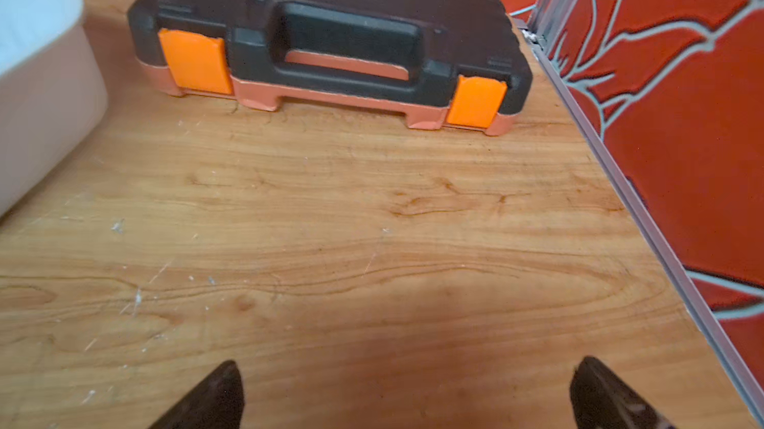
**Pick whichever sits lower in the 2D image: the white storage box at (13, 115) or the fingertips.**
The fingertips are lower in the 2D image.

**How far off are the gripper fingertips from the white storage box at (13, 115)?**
0.205 m away.

